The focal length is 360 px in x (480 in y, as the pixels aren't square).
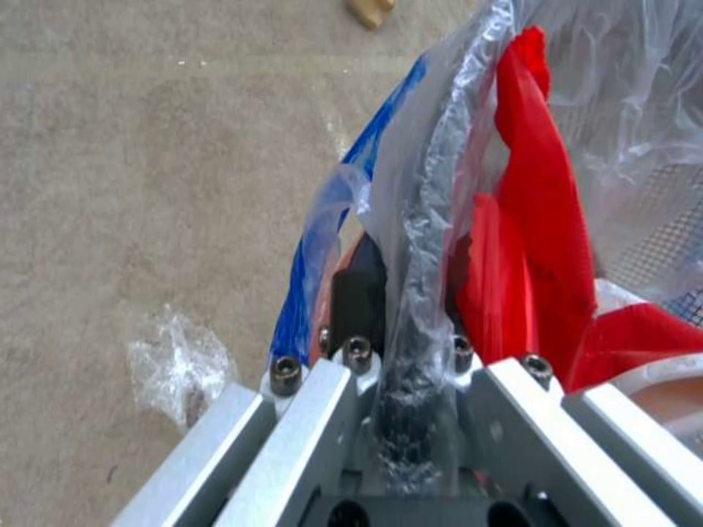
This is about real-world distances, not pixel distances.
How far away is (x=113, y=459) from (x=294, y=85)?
56.5cm

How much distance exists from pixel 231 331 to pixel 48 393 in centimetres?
20.2

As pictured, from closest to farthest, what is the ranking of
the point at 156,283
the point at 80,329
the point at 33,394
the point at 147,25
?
the point at 33,394
the point at 80,329
the point at 156,283
the point at 147,25

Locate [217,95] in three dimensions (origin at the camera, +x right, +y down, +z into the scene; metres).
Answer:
(-0.241, -0.225, 0.642)

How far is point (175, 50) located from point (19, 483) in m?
0.533

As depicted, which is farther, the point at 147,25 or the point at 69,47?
the point at 147,25

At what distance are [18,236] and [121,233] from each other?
109 millimetres

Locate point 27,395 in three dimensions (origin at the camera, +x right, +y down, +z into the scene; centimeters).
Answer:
(-35.2, 10.8, 38.6)

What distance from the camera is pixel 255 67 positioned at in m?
0.703

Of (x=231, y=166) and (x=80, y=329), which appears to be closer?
(x=80, y=329)

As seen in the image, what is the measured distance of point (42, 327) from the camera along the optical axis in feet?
1.358

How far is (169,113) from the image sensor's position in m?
0.590

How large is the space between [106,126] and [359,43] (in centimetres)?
56.4

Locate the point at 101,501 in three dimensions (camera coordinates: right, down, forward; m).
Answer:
(-0.266, 0.190, 0.376)

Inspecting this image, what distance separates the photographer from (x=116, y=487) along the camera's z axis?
0.386 metres

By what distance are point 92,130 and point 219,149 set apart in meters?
0.179

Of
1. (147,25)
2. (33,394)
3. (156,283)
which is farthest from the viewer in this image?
(147,25)

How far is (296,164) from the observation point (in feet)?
2.149

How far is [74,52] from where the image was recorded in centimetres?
56.2

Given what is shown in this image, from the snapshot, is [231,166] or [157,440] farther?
[231,166]

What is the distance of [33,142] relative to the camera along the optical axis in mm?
489

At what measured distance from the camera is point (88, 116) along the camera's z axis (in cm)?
53.4

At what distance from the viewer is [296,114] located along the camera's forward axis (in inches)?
27.59
